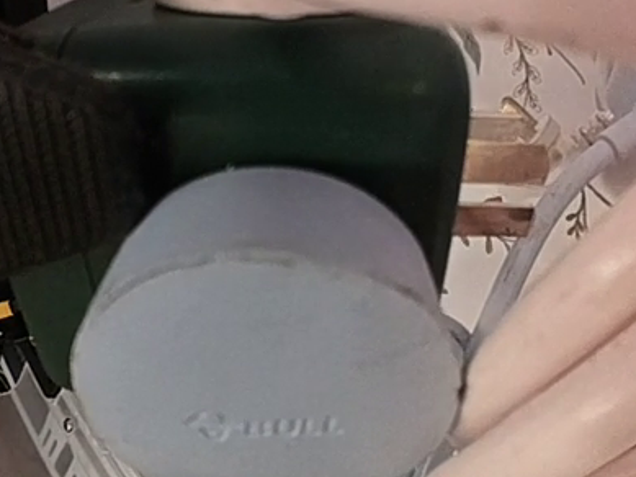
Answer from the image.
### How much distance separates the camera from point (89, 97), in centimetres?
Somewhere near 4.6 centimetres.

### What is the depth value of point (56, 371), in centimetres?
Approximately 7.3 centimetres.

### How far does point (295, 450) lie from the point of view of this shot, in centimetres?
The depth is 5.3 centimetres.

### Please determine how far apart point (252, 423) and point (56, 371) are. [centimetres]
The distance is about 3.9 centimetres.

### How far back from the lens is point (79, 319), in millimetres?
Looks like 65 millimetres.

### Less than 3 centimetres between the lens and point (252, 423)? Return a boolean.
False

